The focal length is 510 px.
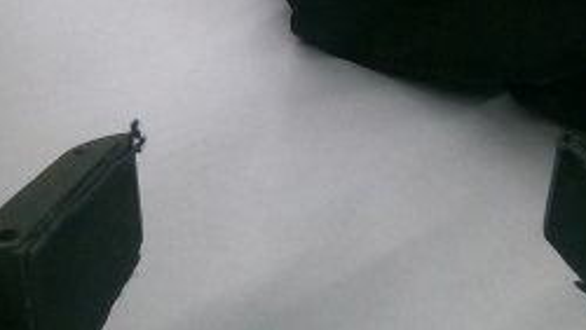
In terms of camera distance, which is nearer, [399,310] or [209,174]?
[399,310]

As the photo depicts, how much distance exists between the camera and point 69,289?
2.69 inches

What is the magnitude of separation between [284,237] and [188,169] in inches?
1.51

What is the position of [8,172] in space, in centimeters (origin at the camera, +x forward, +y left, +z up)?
(15.8, 8.9, -0.2)

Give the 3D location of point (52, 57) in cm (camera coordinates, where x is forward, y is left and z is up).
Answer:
(19.1, 9.2, 4.1)

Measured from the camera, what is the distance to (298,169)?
0.161 metres

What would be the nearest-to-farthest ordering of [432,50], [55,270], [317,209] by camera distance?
[55,270] < [317,209] < [432,50]

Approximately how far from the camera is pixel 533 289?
138mm

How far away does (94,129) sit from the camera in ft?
0.556

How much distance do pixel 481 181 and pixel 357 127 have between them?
0.141 ft

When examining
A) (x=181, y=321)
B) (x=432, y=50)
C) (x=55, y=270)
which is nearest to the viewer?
(x=55, y=270)

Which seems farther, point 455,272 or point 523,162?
point 523,162

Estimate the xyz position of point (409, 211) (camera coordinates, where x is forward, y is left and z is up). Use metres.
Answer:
(0.152, -0.034, -0.014)

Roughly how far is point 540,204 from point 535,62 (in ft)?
0.145

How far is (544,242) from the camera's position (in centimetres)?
14.6

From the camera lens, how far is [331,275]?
0.139 m

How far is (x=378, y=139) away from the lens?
0.169 meters

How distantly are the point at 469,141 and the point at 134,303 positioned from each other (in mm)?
114

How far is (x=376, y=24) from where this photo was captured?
7.00 inches

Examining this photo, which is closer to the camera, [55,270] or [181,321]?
[55,270]

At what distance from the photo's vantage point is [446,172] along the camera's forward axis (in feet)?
0.529

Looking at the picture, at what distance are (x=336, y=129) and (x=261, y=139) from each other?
25 millimetres
